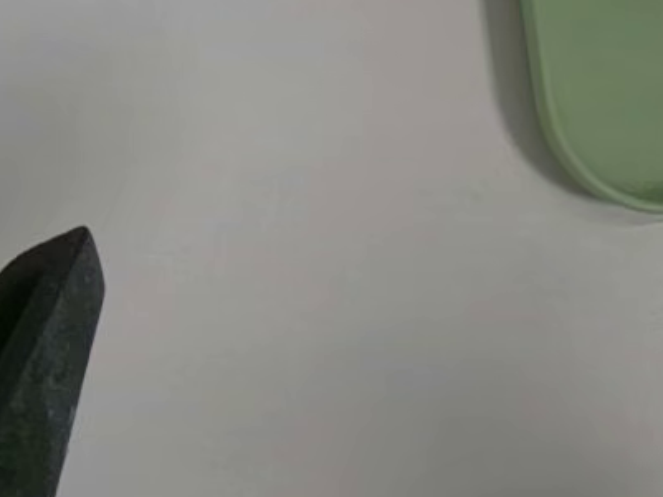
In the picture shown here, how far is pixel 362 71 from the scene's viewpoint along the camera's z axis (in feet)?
0.898

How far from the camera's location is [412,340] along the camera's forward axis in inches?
10.86

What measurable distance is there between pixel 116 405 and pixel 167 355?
17 millimetres

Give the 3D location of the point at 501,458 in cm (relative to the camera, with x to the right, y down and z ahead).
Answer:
(4.6, 5.6, 28.0)

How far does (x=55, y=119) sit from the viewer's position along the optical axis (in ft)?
0.852

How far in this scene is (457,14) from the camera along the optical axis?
27.8 centimetres

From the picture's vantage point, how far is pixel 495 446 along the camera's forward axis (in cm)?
28.0

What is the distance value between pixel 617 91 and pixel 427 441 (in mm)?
106

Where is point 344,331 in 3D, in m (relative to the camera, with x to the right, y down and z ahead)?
(0.004, 0.021, 0.272)

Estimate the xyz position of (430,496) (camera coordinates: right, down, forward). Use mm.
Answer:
(27, 65, 277)

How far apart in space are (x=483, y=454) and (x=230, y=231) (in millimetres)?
88

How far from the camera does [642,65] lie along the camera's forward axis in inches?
11.22

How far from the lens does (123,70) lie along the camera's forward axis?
263 millimetres

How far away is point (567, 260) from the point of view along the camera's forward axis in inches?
11.17

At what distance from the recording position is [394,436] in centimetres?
27.5

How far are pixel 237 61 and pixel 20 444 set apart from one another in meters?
0.180

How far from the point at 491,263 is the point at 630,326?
44 millimetres
